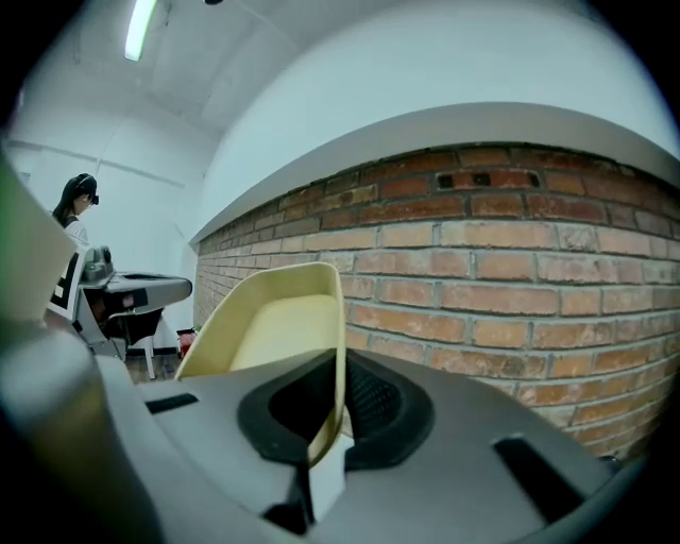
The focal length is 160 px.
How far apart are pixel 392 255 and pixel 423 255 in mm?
62

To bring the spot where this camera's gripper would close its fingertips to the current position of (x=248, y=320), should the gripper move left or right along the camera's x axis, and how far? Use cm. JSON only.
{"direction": "left", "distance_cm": 9.5}

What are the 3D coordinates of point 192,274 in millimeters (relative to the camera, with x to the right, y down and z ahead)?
(-1781, 57, 1541)

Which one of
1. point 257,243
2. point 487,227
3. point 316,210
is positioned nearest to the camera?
point 487,227

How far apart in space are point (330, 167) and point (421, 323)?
402mm

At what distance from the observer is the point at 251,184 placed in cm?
44.2

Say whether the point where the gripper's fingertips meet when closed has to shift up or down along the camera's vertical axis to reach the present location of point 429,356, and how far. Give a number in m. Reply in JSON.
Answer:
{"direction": "down", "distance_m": 0.107}

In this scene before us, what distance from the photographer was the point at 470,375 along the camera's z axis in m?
0.208

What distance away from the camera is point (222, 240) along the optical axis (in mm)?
974

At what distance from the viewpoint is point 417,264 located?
29.2cm

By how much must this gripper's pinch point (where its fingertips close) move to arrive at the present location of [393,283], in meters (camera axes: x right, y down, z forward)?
(0.115, -0.026, 0.208)

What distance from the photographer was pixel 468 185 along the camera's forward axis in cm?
24.5

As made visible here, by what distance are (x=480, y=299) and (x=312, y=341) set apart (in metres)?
0.278

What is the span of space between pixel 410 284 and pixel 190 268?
2296 millimetres

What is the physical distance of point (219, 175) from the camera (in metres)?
0.828

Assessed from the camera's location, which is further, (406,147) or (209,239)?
(209,239)

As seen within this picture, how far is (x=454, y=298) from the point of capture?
24.8 cm

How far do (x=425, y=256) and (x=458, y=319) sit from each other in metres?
0.129

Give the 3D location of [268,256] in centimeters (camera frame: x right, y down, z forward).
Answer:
(-27.4, -5.1, 58.2)

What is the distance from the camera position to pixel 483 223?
0.228 meters

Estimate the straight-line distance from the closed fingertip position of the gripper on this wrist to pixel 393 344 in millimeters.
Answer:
241

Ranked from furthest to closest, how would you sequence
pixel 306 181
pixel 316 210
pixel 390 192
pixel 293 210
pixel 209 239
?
pixel 209 239 → pixel 293 210 → pixel 316 210 → pixel 306 181 → pixel 390 192

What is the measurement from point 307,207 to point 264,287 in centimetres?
38.3

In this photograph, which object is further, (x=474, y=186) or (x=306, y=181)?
(x=306, y=181)

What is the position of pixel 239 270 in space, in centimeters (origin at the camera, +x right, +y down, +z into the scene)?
(-50.3, 0.2, 72.9)

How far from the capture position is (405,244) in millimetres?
310
